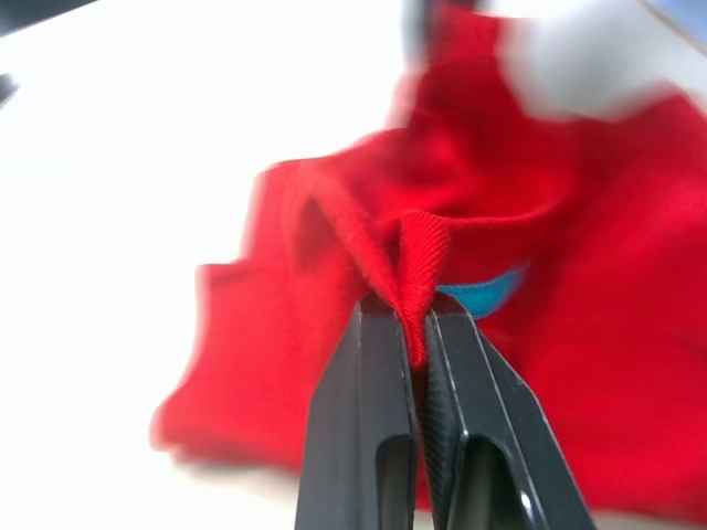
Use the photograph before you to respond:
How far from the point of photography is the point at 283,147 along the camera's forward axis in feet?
0.923

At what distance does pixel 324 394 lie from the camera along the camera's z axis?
0.065 meters

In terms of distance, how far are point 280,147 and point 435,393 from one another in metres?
0.244

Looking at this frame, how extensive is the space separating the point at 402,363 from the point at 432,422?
11 mm

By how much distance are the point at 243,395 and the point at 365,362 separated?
0.337ft

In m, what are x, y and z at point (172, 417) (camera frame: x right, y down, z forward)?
(-0.066, 0.056, 0.159)

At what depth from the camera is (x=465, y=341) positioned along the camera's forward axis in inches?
2.75

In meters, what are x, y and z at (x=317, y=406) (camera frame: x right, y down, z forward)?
(-0.005, 0.021, 0.063)

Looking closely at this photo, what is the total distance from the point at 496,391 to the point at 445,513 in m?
0.020

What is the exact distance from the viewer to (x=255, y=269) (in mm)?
189

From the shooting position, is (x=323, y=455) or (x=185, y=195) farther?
(x=185, y=195)

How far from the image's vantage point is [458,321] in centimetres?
7.4

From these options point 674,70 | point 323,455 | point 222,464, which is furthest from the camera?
point 674,70

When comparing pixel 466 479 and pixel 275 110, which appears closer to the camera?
pixel 466 479

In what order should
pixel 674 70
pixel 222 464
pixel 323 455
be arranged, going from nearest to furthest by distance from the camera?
1. pixel 323 455
2. pixel 222 464
3. pixel 674 70

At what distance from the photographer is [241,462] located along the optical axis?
149mm

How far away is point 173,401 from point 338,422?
12.5cm

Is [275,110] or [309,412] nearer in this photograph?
[309,412]

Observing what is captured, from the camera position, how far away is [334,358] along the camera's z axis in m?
0.070

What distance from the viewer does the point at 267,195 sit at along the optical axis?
218 mm

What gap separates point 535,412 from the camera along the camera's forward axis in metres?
0.061

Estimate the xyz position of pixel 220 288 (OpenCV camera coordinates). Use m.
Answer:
(-0.058, 0.011, 0.190)
